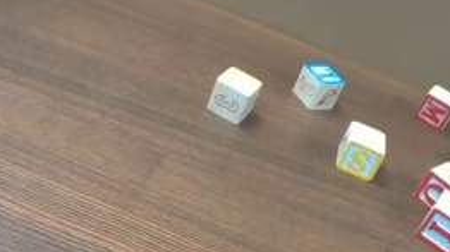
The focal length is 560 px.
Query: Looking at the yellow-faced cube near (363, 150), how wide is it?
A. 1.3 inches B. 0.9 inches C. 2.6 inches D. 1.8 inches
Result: A
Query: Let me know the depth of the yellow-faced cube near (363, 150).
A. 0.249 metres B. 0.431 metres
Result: B
